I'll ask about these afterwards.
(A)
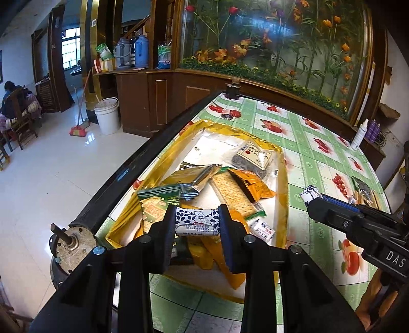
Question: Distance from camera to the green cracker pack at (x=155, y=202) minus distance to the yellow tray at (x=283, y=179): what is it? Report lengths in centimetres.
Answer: -5.9 centimeters

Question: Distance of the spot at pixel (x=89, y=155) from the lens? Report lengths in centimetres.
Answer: 139.5 centimeters

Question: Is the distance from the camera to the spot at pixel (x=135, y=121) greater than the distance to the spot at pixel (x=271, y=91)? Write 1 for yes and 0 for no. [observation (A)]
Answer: 1

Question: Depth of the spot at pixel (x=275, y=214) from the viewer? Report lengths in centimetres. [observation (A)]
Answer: 21.3 centimeters

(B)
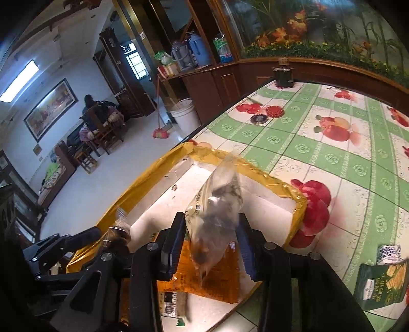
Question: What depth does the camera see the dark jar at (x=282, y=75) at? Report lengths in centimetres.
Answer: 34.8 centimeters

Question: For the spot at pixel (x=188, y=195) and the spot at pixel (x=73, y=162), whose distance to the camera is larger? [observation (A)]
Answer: the spot at pixel (x=73, y=162)

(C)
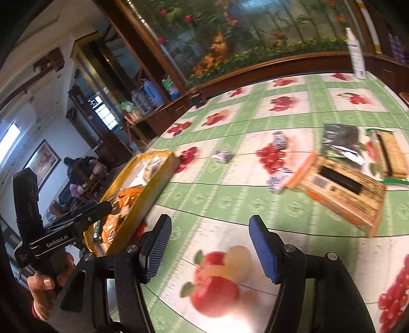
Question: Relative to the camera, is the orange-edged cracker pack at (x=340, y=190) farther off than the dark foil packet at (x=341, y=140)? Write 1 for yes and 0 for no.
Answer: 0

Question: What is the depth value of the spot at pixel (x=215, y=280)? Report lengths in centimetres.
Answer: 14.7 centimeters

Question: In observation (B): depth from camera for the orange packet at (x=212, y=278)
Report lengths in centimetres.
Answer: 11.9 centimeters

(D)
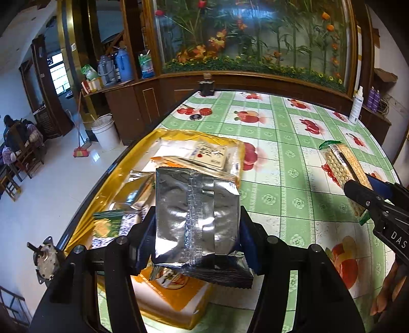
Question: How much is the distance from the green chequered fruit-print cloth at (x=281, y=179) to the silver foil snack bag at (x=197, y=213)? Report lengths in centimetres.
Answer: 21.3 centimeters

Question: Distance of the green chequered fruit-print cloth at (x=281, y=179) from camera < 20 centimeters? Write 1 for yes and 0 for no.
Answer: 0

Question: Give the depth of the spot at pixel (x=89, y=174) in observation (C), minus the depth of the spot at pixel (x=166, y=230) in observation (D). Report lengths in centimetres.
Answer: 251.5 centimeters

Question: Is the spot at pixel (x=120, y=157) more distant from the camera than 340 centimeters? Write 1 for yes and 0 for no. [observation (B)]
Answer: 0

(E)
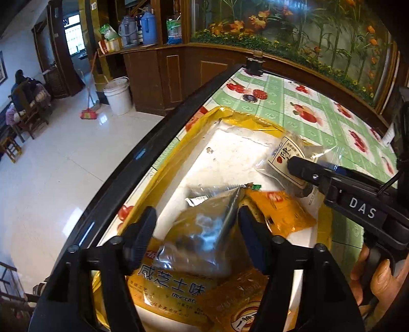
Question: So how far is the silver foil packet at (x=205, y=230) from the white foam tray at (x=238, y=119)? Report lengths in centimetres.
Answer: 17.7 centimeters

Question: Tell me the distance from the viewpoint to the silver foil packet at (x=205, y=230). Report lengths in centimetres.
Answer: 9.7 centimeters

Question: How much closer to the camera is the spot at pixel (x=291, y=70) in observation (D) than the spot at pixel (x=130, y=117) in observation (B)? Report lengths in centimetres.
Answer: 269.9 centimeters

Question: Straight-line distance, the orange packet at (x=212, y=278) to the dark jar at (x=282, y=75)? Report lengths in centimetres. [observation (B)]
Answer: 49.1 centimeters

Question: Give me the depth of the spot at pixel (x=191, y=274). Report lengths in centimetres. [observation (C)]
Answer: 16.5 centimeters

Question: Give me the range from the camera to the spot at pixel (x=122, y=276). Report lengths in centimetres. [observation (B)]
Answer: 6.2 centimeters

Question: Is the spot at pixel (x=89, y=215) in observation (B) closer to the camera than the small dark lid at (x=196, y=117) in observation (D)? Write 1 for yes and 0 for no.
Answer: 0

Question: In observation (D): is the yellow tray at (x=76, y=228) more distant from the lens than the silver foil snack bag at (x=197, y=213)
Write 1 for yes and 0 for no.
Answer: 1

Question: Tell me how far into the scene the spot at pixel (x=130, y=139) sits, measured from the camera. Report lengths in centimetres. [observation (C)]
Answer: 226.2 centimeters

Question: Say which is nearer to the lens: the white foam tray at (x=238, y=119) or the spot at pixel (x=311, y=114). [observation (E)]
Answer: the white foam tray at (x=238, y=119)

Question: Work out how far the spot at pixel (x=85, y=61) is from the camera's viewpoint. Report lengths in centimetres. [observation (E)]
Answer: 219.3 centimeters

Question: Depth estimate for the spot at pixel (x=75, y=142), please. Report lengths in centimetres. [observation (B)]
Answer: 298.9 centimeters

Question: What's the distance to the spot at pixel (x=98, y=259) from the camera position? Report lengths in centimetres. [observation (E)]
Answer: 6.1 centimeters

